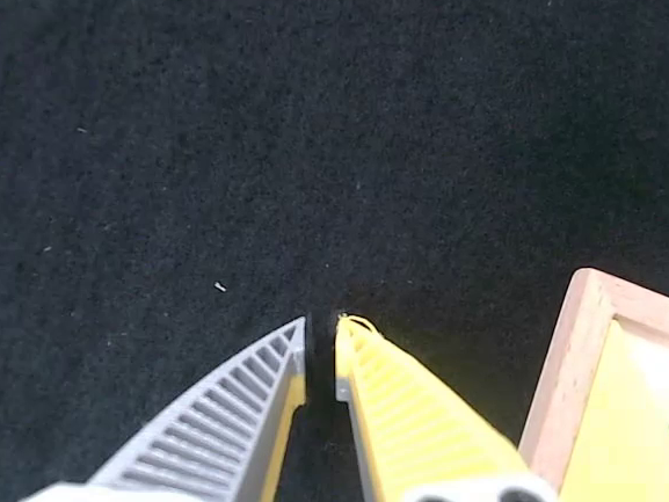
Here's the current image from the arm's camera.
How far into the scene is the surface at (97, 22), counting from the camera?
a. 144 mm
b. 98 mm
a
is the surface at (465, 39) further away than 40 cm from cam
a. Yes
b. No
b
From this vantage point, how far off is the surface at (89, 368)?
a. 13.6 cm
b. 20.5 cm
a
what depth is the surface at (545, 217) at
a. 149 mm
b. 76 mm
a
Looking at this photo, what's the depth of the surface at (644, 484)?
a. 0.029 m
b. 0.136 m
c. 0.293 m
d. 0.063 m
b
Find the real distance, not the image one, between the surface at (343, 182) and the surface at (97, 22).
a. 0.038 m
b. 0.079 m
b
